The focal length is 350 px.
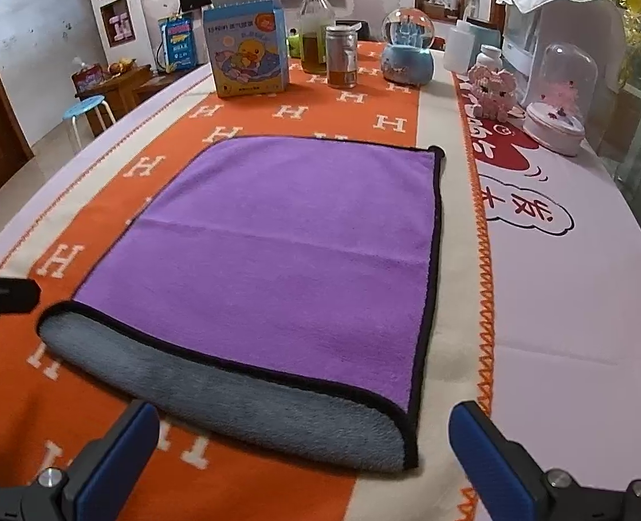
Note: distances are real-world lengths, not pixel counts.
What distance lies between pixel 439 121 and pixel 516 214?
21.5cm

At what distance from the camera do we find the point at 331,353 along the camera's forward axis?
8.54 inches

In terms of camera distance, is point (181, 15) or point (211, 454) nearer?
point (211, 454)

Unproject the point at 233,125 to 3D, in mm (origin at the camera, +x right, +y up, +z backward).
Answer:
(-123, 199, -474)

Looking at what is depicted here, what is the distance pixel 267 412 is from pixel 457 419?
113 mm

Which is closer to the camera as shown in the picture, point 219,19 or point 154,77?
point 219,19

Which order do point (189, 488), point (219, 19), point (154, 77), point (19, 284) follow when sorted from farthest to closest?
point (154, 77), point (219, 19), point (189, 488), point (19, 284)

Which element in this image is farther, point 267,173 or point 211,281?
point 267,173

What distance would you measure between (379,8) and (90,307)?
2256 millimetres

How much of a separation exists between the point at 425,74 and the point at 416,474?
63.4cm

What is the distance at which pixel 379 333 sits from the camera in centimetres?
22.7

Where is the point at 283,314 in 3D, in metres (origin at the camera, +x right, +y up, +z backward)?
(-0.025, -0.037, -0.239)

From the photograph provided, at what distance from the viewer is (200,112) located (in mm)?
528

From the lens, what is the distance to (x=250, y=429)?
0.176 metres

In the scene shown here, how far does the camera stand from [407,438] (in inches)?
6.47

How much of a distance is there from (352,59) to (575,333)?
52.7 cm

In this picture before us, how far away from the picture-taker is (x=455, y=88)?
1.950ft

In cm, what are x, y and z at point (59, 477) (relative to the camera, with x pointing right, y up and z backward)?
(-6.6, -5.2, -5.7)

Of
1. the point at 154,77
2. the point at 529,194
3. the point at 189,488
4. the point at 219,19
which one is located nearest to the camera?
the point at 189,488

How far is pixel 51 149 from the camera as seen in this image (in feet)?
8.056

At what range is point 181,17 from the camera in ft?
6.367

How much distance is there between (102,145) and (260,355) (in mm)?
509

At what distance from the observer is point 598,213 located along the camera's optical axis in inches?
13.32
